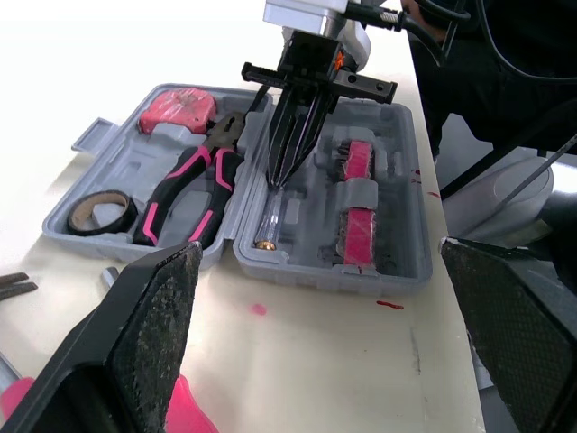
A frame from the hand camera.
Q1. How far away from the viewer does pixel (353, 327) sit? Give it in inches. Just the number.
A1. 7.6

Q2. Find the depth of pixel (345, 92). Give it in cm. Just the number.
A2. 23.6

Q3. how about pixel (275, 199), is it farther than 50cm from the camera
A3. no

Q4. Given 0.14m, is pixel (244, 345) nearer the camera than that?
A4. no

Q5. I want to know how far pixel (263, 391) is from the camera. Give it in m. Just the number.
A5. 0.175

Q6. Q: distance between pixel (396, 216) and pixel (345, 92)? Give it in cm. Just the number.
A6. 9.0

